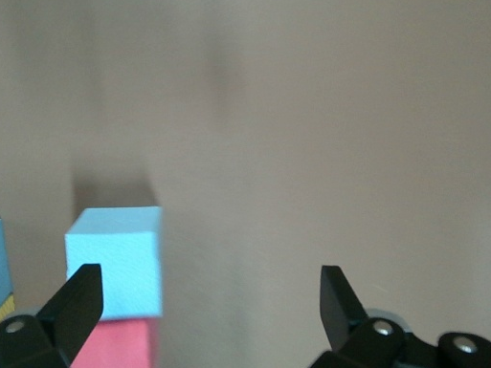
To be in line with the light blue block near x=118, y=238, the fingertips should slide 0.07 metres left.
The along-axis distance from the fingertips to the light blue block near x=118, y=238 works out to 0.08 metres.
